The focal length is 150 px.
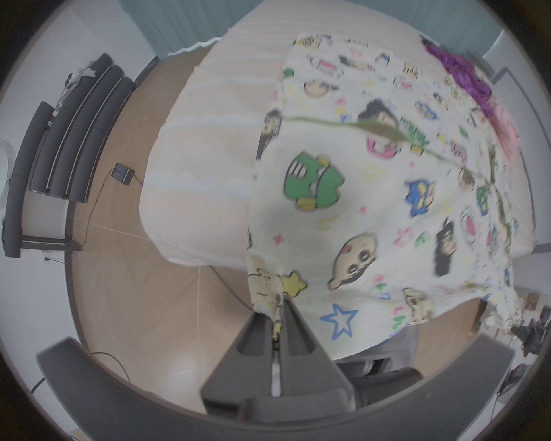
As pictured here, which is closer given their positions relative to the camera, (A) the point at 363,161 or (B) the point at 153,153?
(A) the point at 363,161

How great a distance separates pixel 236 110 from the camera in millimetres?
141

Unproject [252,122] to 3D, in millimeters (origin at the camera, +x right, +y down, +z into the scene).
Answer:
(-23, -101, 137)

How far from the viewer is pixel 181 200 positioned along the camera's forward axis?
0.133m

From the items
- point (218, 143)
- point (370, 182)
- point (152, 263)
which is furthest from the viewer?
point (152, 263)

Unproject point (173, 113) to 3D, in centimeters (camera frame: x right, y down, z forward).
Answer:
(-14.1, -14.9, 15.5)

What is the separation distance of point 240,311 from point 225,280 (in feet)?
0.439

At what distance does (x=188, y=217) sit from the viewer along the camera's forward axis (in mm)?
133

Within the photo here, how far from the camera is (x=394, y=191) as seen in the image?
4.41 inches

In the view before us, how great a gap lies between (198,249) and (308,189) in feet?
0.399

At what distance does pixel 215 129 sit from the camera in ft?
0.455

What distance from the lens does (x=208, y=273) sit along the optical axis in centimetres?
55.3

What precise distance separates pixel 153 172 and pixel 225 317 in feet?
1.928

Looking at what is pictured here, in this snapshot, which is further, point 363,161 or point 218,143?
point 218,143

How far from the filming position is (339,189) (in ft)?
0.384

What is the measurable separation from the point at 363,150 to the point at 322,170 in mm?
45

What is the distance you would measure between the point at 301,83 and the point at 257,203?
0.485 ft

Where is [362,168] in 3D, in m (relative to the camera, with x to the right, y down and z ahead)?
(0.076, -0.045, 0.114)

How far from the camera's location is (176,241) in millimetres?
143

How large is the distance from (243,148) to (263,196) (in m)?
0.054

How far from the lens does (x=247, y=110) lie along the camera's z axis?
0.140 metres

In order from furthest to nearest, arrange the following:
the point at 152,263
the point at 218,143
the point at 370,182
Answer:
1. the point at 152,263
2. the point at 218,143
3. the point at 370,182
